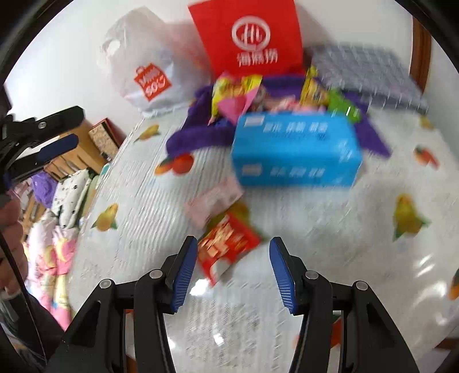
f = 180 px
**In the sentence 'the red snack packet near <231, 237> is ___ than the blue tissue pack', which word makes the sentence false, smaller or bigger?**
Bigger

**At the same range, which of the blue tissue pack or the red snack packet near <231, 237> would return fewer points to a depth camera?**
The red snack packet

